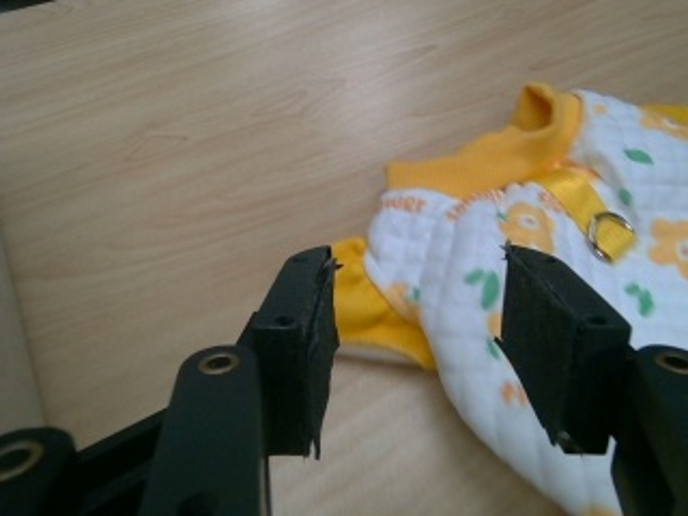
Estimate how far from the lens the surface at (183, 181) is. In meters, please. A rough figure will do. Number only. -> 0.24
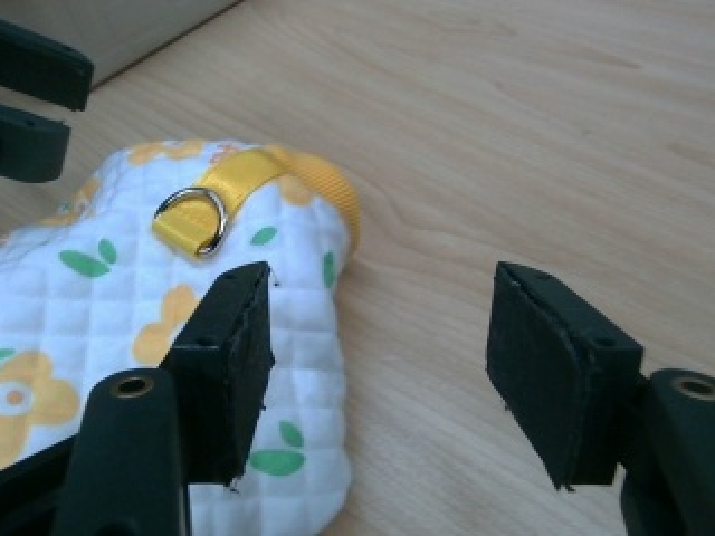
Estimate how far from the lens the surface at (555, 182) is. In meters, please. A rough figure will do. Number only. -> 0.22
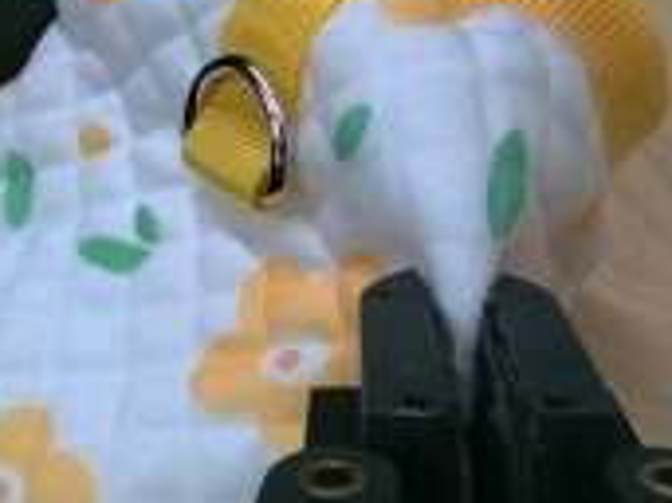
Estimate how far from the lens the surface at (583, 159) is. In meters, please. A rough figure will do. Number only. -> 0.11
